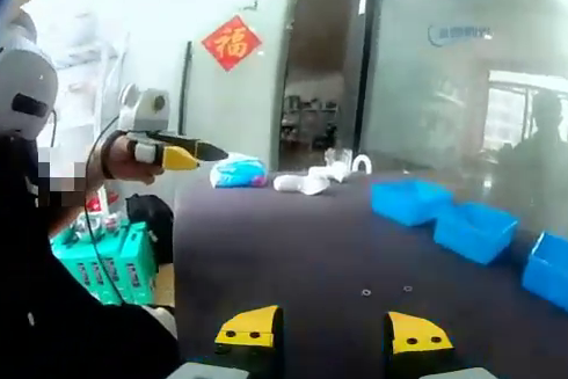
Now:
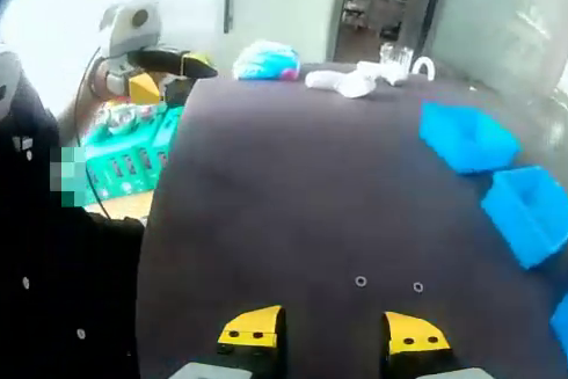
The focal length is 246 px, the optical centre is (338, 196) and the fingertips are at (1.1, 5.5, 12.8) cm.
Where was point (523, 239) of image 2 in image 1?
[474, 246]
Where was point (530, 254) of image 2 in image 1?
[484, 255]
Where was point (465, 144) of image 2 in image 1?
[410, 202]
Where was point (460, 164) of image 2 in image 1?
[410, 218]
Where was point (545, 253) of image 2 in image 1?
[497, 249]
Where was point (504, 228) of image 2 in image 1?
[457, 247]
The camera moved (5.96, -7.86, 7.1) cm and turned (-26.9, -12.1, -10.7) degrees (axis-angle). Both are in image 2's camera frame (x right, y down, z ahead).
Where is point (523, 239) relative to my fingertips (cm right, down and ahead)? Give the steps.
Same point in image 1: (474, 246)
Lens distortion: large, but it has little effect on this depth
Corrected for the turn = (474, 246) rotated by (26.9, 12.1, 10.7) degrees = (548, 161)
Disparity in y = 161 − 239 = -78 px
Pixels from centre = 161 − 196 = -35 px
Depth = (focal length × move down − pixels from centre × move ahead) / disparity = (246 × (-7.86) − (-35) × 7.1) / (-78) = (-1933.56 − (-248.5)) / (-78) = -1685.06 / (-78) = 21.6 cm
Right of the camera ≈ 20.7 cm
Down from the camera ≈ 4.8 cm
Offset = (right, down, depth) − fingertips = (20.7, 4.8, 21.6) − (1.1, 5.5, 12.8) = (19.6, -0.7, 8.8) cm
Would the fingertips close on that exact spot? no
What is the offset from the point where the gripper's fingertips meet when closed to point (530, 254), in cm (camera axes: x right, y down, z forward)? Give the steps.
Same point in image 1: (484, 255)
Lens distortion: large, but it has little effect on this depth
Corrected for the turn = (484, 255) rotated by (26.9, 12.1, 10.7) degrees = (555, 173)
Disparity in y = 173 − 254 = -81 px
Pixels from centre = 173 − 196 = -23 px
Depth = (focal length × move down − pixels from centre × move ahead) / disparity = (246 × (-7.86) − (-23) × 7.1) / (-81) = (-1933.56 − (-163.3)) / (-81) = -1770.26 / (-81) = 21.9 cm
Right of the camera ≈ 22.6 cm
Down from the camera ≈ 6.9 cm
Offset = (right, down, depth) − fingertips = (22.6, 6.9, 21.9) − (1.1, 5.5, 12.8) = (21.5, 1.4, 9.1) cm
Would the fingertips close on that exact spot? no
